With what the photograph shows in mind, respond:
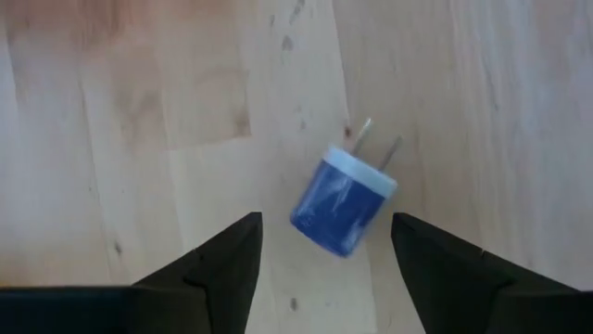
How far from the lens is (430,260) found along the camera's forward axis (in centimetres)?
8.1

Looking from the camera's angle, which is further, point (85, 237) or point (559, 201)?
point (85, 237)

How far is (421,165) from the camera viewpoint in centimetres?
12.7

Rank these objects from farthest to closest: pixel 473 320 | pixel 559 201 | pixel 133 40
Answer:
pixel 133 40 → pixel 559 201 → pixel 473 320

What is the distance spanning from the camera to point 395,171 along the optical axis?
0.129 meters

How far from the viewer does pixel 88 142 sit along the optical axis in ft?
0.538

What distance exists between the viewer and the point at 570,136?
114 millimetres

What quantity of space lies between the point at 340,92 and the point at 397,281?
0.087 m

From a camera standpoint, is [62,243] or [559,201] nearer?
[559,201]

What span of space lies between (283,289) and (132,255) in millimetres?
85

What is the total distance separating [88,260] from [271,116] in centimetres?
13.3

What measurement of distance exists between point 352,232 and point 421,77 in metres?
0.071

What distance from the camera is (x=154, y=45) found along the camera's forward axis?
15.2 centimetres

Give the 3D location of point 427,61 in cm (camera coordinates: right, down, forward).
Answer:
(5.4, -4.5, 12.4)

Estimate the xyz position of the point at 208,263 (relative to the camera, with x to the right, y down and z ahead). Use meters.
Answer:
(-0.021, 0.021, 0.068)

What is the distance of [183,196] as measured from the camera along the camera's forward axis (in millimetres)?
153

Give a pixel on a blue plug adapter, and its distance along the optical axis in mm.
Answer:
(342,201), 110 mm

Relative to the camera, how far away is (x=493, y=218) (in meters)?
0.122
